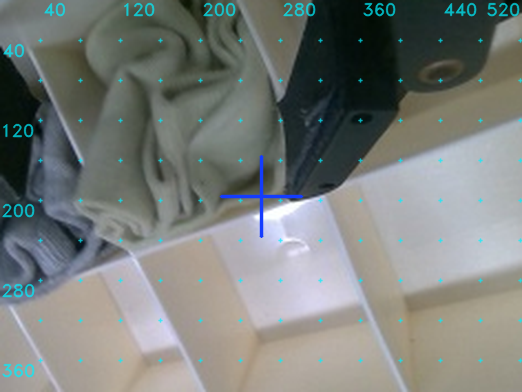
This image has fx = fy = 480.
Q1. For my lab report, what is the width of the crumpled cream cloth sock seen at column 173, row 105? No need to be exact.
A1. 4 centimeters

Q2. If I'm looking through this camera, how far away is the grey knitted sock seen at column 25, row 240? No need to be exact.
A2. 13 centimeters

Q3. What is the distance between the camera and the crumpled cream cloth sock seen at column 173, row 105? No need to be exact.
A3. 11 centimeters

